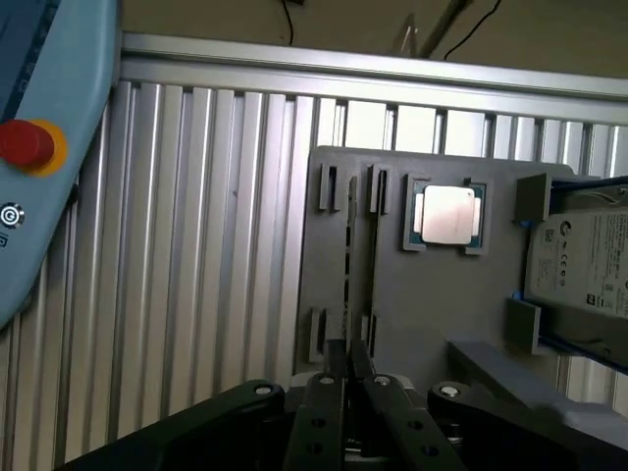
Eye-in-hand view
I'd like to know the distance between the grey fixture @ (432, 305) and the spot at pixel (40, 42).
roughly 13.0 inches
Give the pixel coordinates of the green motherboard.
The camera can't see the green motherboard from here.
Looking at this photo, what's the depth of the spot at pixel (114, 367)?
roughly 11.9 inches
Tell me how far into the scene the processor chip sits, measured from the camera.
roughly 11.2 inches
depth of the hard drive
roughly 9.5 inches
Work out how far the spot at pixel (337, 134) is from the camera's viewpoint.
roughly 12.0 inches
